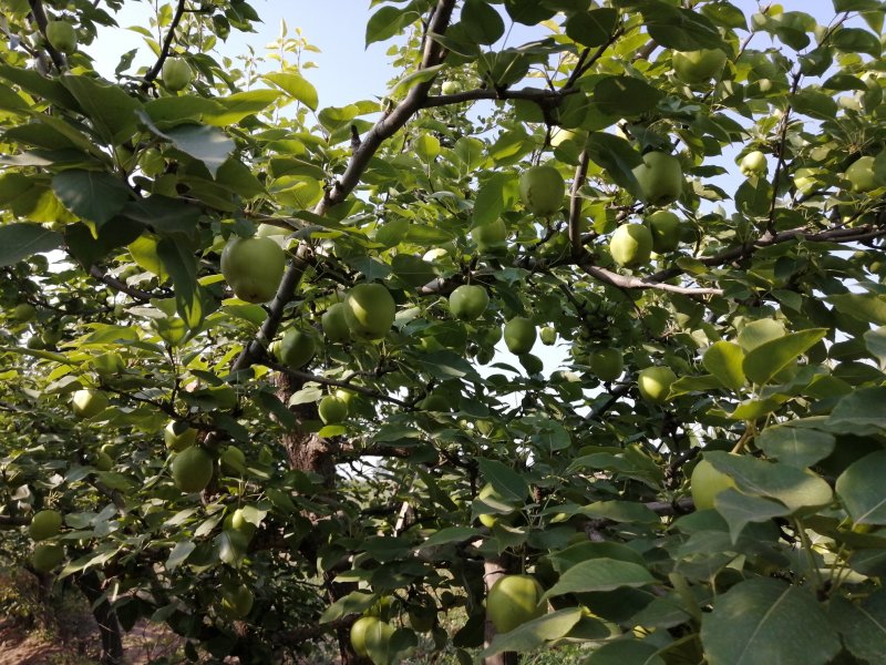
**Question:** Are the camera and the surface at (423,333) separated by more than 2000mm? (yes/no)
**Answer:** no

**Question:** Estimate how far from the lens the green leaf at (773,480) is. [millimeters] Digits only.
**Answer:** 622

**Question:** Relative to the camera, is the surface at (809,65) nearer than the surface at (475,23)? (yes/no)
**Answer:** no

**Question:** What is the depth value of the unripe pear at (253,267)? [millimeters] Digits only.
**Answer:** 921

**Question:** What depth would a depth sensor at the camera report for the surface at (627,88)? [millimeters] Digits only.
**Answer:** 875

